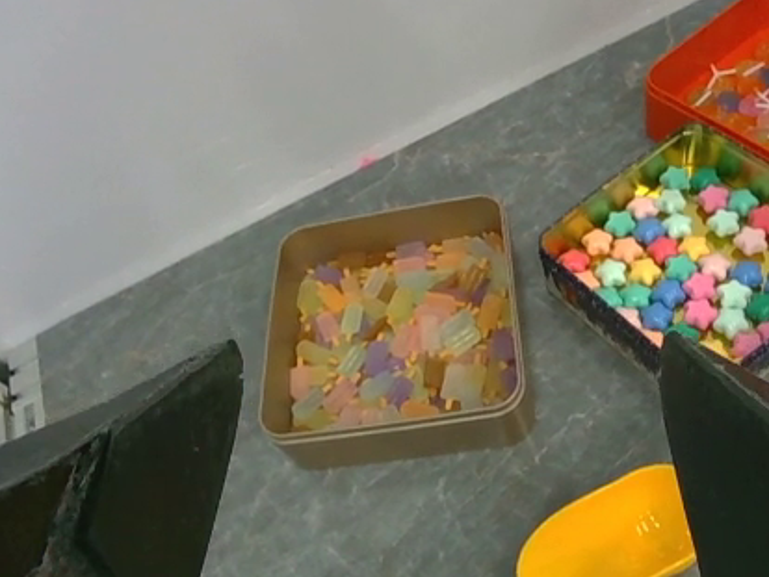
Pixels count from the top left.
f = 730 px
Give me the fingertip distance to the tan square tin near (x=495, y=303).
About 41.0 cm.
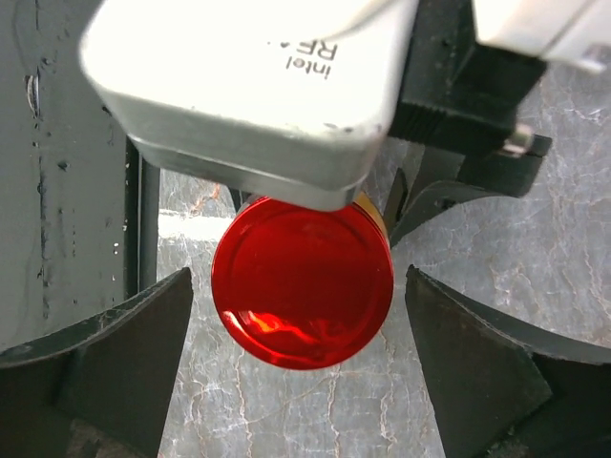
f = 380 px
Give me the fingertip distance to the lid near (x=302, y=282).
About 2.1 cm.
